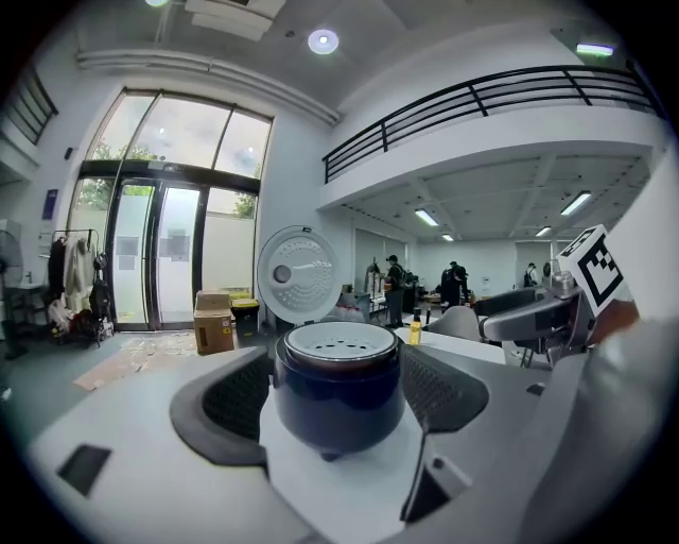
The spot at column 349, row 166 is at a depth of 446 cm.
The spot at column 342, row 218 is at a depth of 589 cm.
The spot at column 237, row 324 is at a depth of 324 cm.
